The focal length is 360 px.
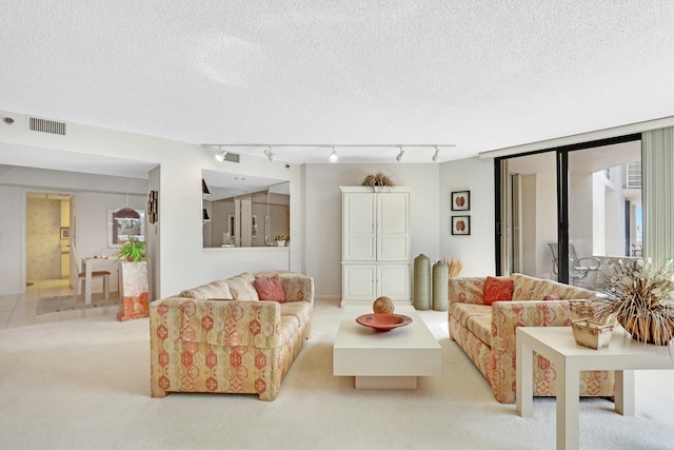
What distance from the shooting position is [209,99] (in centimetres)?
349

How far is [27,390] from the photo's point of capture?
9.41 feet

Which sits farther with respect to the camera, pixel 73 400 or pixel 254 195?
pixel 254 195

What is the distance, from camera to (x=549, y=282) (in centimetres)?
351

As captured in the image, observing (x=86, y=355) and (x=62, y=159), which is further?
(x=62, y=159)

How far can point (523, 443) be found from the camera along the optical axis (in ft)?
6.98

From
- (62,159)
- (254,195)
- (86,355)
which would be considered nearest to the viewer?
(86,355)

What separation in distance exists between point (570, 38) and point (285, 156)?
4.48m

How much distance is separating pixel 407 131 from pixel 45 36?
353 centimetres

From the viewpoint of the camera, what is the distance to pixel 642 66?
2.73 m

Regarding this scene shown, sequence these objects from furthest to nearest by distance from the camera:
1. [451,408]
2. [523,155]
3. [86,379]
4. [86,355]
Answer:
[523,155] → [86,355] → [86,379] → [451,408]

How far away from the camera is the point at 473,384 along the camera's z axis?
2.94 metres

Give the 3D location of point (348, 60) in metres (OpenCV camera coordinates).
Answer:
(0.08, -1.22, 2.67)

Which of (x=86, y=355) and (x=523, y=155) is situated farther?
(x=523, y=155)

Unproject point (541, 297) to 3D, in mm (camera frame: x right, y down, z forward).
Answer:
(1958, 695, 3434)

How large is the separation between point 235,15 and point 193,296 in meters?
2.05

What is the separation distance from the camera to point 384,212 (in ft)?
19.7

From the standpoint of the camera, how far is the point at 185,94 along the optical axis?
3350 millimetres

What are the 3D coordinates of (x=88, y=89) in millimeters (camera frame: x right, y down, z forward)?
(-2240, -1227, 3244)

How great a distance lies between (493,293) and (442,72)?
2508 mm

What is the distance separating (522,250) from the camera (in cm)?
564

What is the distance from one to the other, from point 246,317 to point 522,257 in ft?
15.4

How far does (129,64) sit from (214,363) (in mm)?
2355
